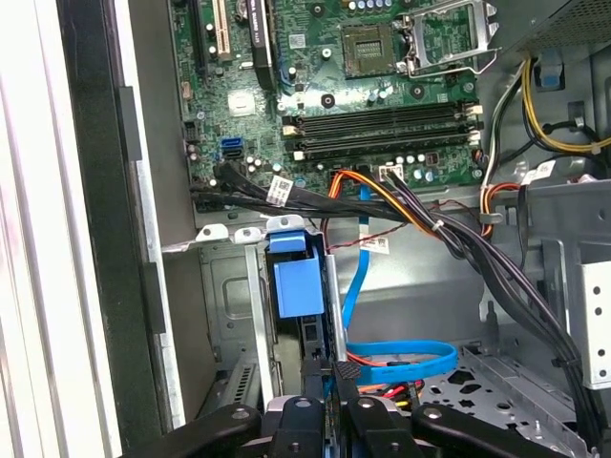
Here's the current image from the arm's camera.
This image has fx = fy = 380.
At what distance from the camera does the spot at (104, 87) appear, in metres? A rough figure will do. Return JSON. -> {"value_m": 0.16}
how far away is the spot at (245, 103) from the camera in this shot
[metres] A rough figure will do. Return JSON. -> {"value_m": 0.31}
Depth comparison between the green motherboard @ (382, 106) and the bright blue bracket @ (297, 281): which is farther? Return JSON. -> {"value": "green motherboard"}
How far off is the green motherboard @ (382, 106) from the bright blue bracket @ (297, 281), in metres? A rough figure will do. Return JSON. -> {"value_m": 0.20}
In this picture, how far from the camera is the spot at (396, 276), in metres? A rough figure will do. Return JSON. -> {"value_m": 0.34}
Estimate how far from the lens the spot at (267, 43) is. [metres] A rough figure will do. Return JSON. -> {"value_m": 0.24}
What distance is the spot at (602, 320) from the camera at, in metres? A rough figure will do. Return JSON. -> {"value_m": 0.18}
